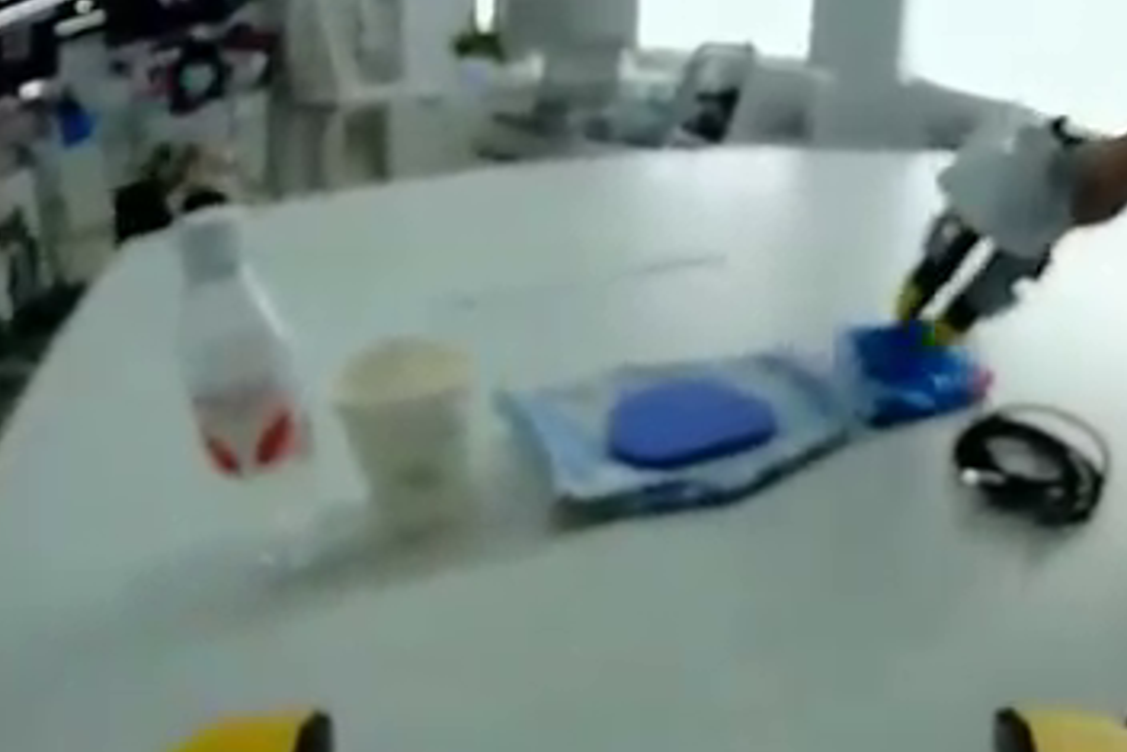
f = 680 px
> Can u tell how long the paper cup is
97 mm
